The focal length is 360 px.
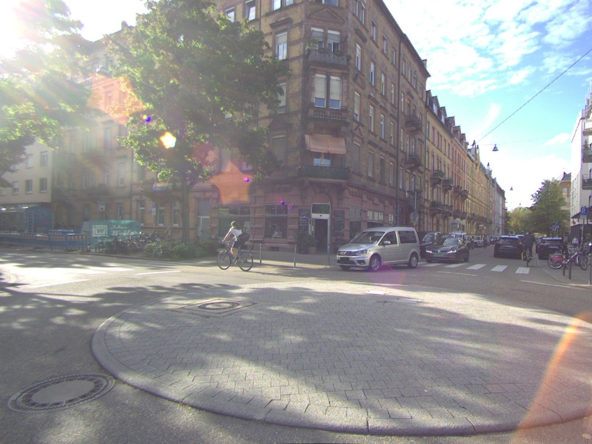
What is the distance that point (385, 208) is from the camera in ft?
101

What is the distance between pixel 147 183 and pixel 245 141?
1663cm

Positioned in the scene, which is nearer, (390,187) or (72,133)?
(390,187)

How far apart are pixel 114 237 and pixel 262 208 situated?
8965mm

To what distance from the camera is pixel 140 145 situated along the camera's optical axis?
2012cm

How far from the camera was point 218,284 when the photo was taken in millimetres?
9125

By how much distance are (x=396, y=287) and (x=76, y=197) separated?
39.1 meters

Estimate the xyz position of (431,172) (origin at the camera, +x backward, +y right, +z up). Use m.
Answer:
(-44.07, 16.76, 5.89)

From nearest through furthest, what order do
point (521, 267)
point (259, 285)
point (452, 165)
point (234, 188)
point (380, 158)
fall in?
point (259, 285) → point (521, 267) → point (234, 188) → point (380, 158) → point (452, 165)

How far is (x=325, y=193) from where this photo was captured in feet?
77.9

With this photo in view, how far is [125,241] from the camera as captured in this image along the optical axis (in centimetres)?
2154

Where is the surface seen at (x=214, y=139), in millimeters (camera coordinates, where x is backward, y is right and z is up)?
(-17867, -3872, 3820)

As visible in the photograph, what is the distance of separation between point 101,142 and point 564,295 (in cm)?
3869

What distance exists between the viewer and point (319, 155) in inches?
930

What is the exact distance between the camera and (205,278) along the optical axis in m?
10.6

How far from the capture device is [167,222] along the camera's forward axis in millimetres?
28076

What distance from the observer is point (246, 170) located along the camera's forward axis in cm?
2578

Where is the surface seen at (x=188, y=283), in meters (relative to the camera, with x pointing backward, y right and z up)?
(-9.59, -2.74, -1.52)

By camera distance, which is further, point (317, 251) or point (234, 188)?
point (234, 188)

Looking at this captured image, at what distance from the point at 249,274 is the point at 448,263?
31.9 feet

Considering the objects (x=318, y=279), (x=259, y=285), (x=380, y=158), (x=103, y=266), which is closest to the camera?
(x=259, y=285)

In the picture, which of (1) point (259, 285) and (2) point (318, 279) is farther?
(2) point (318, 279)

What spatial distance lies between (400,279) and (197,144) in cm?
1380
